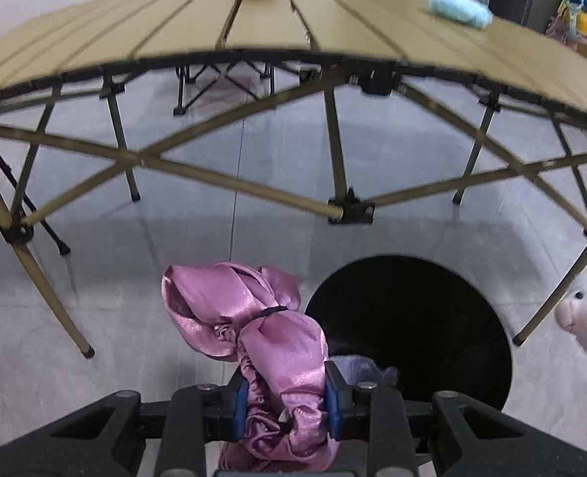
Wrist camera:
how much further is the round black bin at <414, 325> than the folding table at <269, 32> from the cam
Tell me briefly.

Approximately 21.3 cm.

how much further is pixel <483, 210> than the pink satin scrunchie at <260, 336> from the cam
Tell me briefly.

Approximately 76.7 cm.

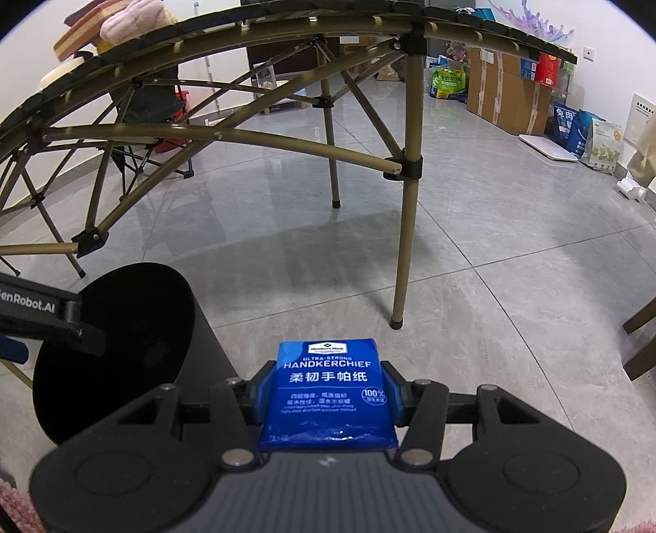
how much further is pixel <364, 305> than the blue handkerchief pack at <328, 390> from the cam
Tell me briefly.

Approximately 47.7 cm.

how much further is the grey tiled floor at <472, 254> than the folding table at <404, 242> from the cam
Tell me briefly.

Approximately 26.4 cm.

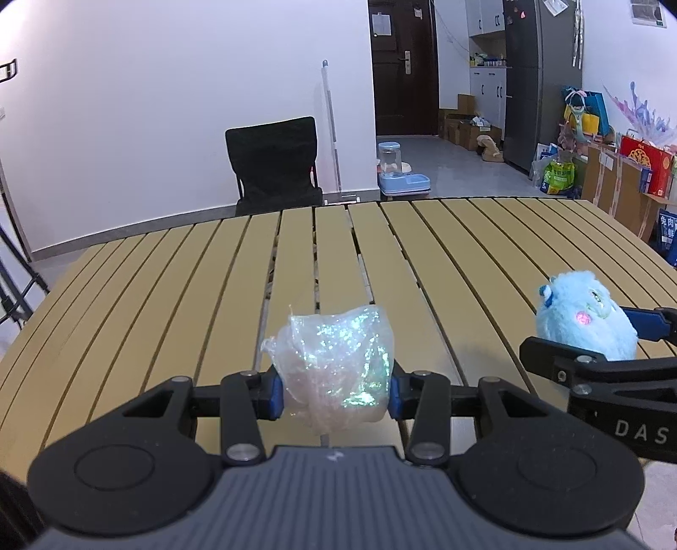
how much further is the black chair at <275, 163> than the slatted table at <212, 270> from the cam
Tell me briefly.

Approximately 73.9 cm.

